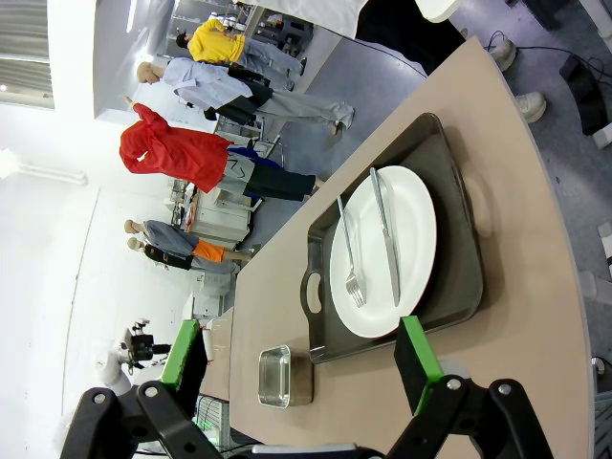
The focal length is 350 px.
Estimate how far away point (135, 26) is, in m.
3.642
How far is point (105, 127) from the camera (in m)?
4.072
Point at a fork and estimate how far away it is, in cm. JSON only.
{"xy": [354, 289], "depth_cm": 54.2}
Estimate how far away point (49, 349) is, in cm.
363.1
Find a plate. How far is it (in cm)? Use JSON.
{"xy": [408, 206], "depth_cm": 46.6}
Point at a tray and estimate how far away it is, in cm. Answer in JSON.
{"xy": [451, 298], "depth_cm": 37.9}
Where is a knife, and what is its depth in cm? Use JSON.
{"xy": [392, 255], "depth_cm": 47.7}
